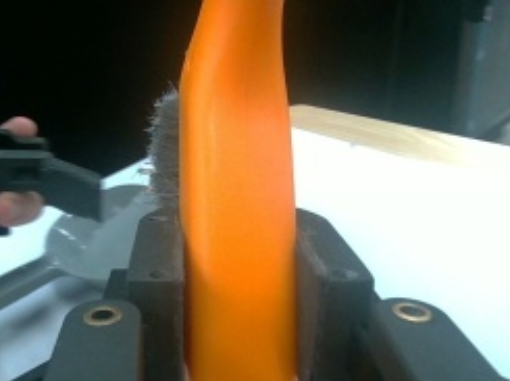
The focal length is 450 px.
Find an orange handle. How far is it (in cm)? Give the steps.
Position in the image: (236, 182)
Endpoints: (186, 249), (292, 249)
Apparent span = 292 - 186 = 106 px
Real span ≈ 2.0 cm
Distance from the camera = focal length · real span / apparent span = 450 · 2.0 / 106 = 8.5 cm
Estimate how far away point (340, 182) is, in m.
0.44
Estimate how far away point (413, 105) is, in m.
1.35
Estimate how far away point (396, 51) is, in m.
1.28
